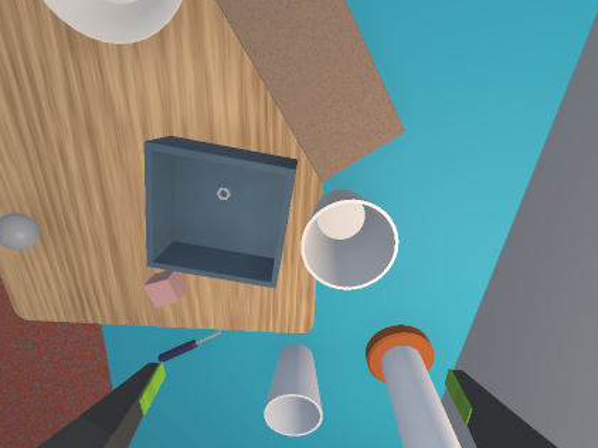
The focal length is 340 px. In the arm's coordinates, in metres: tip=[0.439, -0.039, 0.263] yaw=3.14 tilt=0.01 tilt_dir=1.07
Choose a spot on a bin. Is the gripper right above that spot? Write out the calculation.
Bin: at (213, 221)
Spot straight below the gripper: (307, 185)
Error right in the image ≈ -0.110 m
Error up in the image ≈ -0.043 m
Image right, in the arm's axes = (cos(yaw), sin(yaw)) = (cos(3.14), sin(3.14)) = (-1.000, 0.002)
Image up, in the arm's axes = (-sin(yaw), cos(yaw)) = (-0.002, -1.000)
Move = error right × image right + error up × image up = -0.110 × (-1.000, 0.002) + (-0.043) × (-0.002, -1.000) = (0.110, 0.043) m
Goal = tip + move = (0.439, -0.039) + (0.110, 0.043) = (0.549, 0.004) m
Length of the move = √(0.110² + 0.043²) = 0.118 m
Lined up (within 0.02 m)? 0.118 ≥ 0.02, so no
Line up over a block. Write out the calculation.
Block: at (165, 288)
Spot straight below the gripper: (307, 185)
Error right in the image ≈ -0.169 m
Error up in the image ≈ -0.117 m
Image right, in the arm's axes = (cos(yaw), sin(yaw)) = (cos(3.14), sin(3.14)) = (-1.000, 0.002)
Image up, in the arm's axes = (-sin(yaw), cos(yaw)) = (-0.002, -1.000)
Move = error right × image right + error up × image up = -0.169 × (-1.000, 0.002) + (-0.117) × (-0.002, -1.000) = (0.169, 0.117) m
Goal = tip + move = (0.439, -0.039) + (0.169, 0.117) = (0.608, 0.078) m
Length of the move = √(0.169² + 0.117²) = 0.206 m
Lined up before the move (within 0.02 m)? 0.206 ≥ 0.02, so no
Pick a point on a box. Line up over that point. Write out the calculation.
Box: at (302, 43)
Spot straight below the gripper: (307, 185)
Error right in the image ≈ -0.005 m
Error up in the image ≈ 0.122 m
Image right, in the arm's axes = (cos(yaw), sin(yaw)) = (cos(3.14), sin(3.14)) = (-1.000, 0.002)
Image up, in the arm's axes = (-sin(yaw), cos(yaw)) = (-0.002, -1.000)
Move = error right × image right + error up × image up = -0.005 × (-1.000, 0.002) + 0.122 × (-0.002, -1.000) = (0.005, -0.122) m
Goal = tip + move = (0.439, -0.039) + (0.005, -0.122) = (0.444, -0.161) m
Length of the move = √(0.005² + (-0.122)²) = 0.122 m
Lined up before the move (within 0.02 m)? 0.122 ≥ 0.02, so no
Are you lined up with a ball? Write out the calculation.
Ball: at (16, 231)
Spot straight below the gripper: (307, 185)
Error right in the image ≈ -0.323 m
Error up in the image ≈ -0.047 m
Image right, in the arm's axes = (cos(yaw), sin(yaw)) = (cos(3.14), sin(3.14)) = (-1.000, 0.002)
Image up, in the arm's axes = (-sin(yaw), cos(yaw)) = (-0.002, -1.000)
Move = error right × image right + error up × image up = -0.323 × (-1.000, 0.002) + (-0.047) × (-0.002, -1.000) = (0.323, 0.046) m
Goal = tip + move = (0.439, -0.039) + (0.323, 0.046) = (0.762, 0.007) m
Length of the move = √(0.323² + 0.046²) = 0.326 m
Lined up (within 0.02 m)? 0.326 ≥ 0.02, so no
